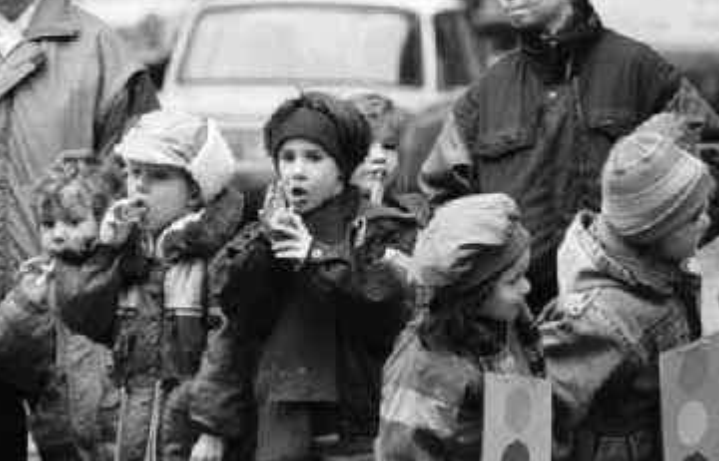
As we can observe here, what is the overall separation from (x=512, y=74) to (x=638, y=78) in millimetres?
340

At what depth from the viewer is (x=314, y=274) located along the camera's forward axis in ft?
41.5

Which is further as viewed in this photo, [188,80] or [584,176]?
[188,80]

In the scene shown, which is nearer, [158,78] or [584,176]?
[584,176]

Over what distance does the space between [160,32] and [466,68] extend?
1366 cm

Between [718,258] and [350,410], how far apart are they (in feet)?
63.2

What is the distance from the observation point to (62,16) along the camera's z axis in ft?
46.7

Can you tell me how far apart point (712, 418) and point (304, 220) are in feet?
3.85

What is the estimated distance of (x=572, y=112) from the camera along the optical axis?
13221 millimetres

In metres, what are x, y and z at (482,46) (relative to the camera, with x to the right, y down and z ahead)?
(0.81, -1.21, 37.32)

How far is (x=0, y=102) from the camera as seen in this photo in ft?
45.9

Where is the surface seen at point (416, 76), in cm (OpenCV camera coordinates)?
(35, -95, 3487)

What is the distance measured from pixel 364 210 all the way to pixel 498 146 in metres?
0.57

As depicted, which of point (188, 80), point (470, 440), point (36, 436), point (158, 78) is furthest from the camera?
point (158, 78)

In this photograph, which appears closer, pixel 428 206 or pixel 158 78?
pixel 428 206

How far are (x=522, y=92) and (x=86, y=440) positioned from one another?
1381 millimetres

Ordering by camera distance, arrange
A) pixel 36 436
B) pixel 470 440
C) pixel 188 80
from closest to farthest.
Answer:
pixel 470 440
pixel 36 436
pixel 188 80

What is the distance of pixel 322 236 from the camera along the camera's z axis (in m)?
12.8

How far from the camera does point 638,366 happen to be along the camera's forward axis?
471 inches

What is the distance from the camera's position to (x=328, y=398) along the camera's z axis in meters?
12.8

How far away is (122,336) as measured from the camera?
1340 cm

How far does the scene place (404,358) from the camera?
11.9m

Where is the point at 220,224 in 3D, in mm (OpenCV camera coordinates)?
(-326, -14, 13249)
